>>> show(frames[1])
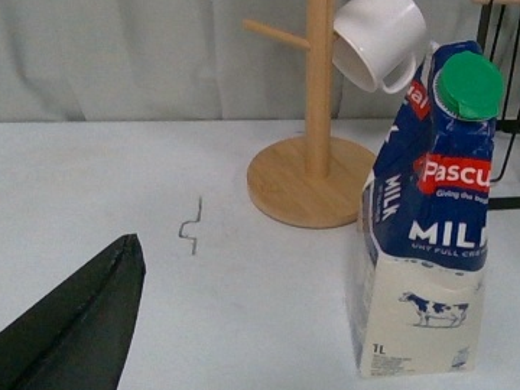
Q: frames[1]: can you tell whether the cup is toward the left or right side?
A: right
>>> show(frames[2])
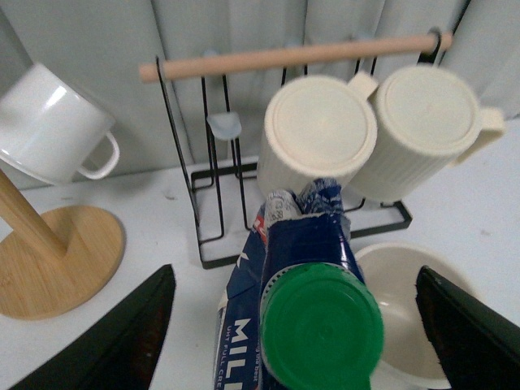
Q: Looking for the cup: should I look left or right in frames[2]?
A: left
